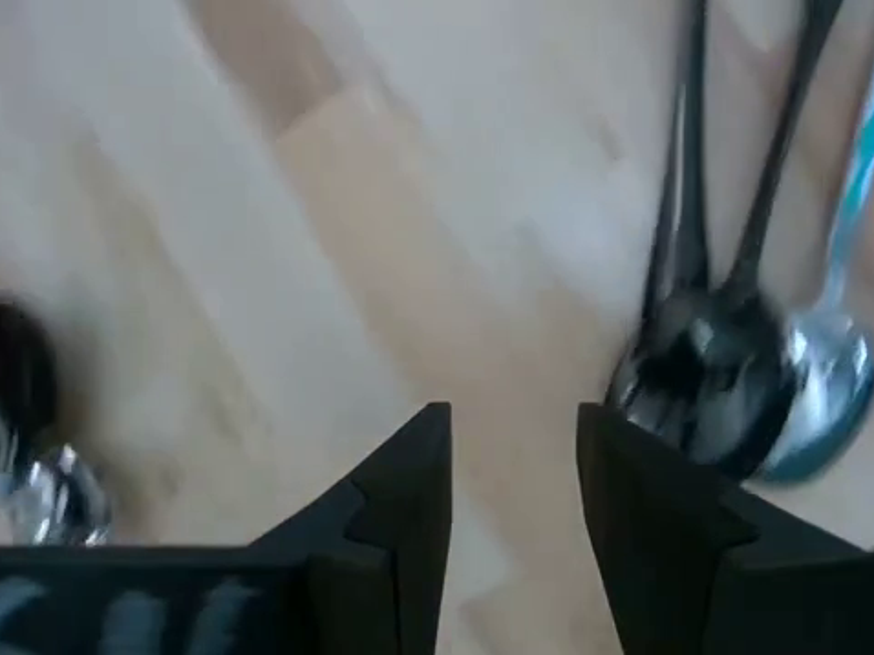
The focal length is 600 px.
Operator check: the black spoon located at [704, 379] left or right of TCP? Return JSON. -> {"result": "right"}
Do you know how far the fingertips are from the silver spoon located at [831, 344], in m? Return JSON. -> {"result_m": 0.104}
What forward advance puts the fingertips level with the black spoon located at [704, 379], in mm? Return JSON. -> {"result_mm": 44}
